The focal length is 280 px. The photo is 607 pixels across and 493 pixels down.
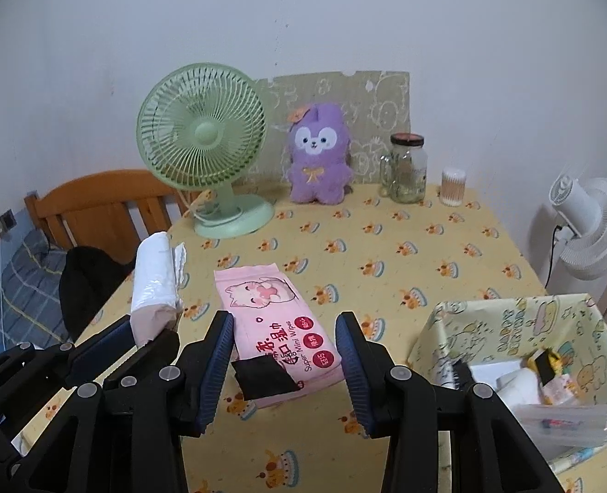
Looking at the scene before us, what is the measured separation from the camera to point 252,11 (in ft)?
1.557

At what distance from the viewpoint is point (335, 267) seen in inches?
16.56

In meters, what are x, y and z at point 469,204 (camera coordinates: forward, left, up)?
(0.555, -0.373, 0.094)

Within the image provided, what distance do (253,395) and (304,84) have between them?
2.090 ft

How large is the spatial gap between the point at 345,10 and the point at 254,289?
2.097 feet

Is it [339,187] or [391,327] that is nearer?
[391,327]

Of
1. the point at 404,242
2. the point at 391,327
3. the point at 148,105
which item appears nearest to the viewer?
the point at 391,327

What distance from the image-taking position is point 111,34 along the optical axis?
489 millimetres

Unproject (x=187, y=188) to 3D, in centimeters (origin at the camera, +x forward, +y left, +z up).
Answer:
(44.5, 19.5, 9.9)

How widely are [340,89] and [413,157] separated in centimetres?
22.8

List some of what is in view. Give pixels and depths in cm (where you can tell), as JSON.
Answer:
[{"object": "glass jar", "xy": [409, 170]}, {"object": "purple plush toy", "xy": [319, 156], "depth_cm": 56.2}, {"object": "cartoon-print lined basket", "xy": [513, 317], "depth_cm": 19.7}, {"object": "cotton-swab tub", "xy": [453, 186], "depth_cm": 53.3}, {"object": "white fan", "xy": [591, 221]}, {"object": "green desk fan", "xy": [204, 138], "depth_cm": 38.3}]

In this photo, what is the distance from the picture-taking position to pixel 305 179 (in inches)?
23.02

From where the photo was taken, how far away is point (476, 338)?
0.213 m

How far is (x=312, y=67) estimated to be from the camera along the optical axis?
0.548 meters

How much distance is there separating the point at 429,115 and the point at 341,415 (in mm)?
631

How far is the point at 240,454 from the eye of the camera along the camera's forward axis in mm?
202

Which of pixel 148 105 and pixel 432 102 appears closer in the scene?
pixel 148 105

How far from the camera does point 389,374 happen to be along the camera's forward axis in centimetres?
7.8
